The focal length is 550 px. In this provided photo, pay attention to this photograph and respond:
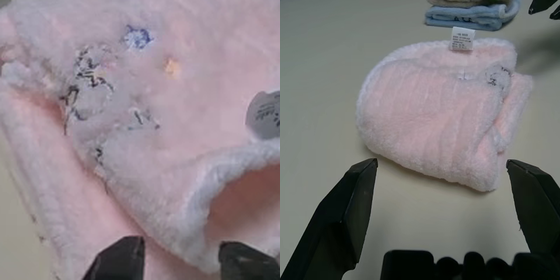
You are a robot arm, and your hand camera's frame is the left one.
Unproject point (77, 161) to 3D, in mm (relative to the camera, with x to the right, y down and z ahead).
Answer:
(-24, 9, 210)

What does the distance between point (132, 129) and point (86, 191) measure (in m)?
0.029

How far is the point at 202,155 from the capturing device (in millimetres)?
182

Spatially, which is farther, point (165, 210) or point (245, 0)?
point (245, 0)

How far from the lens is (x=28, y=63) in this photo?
9.00 inches

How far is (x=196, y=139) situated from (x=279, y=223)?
42mm

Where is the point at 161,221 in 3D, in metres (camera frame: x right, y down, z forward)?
(0.007, 0.026, 0.175)

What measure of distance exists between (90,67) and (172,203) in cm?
6.9

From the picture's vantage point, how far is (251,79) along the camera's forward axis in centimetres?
21.6

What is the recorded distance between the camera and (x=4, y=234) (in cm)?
20.8

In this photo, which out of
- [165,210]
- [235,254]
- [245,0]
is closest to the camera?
[235,254]

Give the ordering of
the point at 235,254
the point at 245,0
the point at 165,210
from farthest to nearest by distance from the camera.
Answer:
1. the point at 245,0
2. the point at 165,210
3. the point at 235,254

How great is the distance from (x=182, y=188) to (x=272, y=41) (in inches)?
3.48

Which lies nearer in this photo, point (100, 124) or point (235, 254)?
point (235, 254)

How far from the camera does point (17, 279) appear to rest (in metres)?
0.194

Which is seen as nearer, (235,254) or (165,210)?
(235,254)

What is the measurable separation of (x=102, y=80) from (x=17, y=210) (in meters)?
0.062

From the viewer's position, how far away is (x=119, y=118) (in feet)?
0.651

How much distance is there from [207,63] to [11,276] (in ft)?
0.360

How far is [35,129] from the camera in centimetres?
22.3

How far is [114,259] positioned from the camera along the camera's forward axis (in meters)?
0.108

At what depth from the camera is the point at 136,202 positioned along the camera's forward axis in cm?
18.3

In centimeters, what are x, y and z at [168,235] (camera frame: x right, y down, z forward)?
(0.9, 3.1, 17.2)
